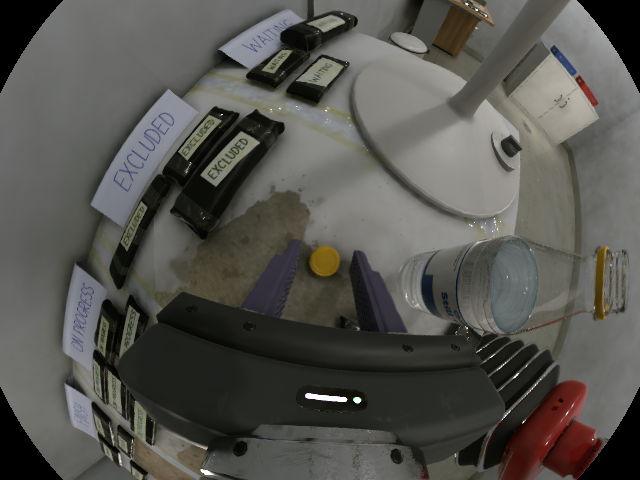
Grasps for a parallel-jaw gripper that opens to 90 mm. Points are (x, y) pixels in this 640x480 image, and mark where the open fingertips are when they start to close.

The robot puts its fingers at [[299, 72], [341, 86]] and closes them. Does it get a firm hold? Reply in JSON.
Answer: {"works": true}

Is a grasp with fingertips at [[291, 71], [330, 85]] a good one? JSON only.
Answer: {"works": false, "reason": "finger_hits_object"}

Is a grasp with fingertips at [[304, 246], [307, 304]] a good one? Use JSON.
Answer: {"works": false, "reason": "slips"}

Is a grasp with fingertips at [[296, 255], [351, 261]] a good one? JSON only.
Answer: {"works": true}

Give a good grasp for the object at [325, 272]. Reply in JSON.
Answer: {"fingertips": [[308, 243], [339, 280]]}

